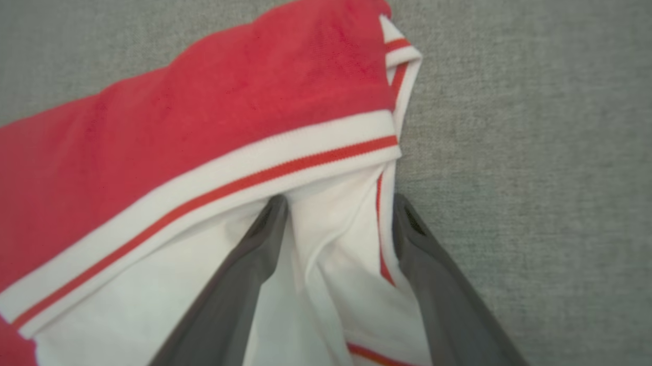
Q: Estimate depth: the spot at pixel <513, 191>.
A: Depth: 86 mm.
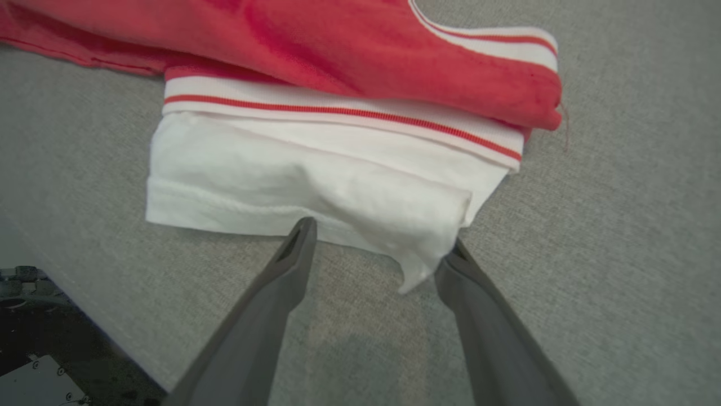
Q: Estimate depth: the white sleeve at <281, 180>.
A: Depth: 103 mm.
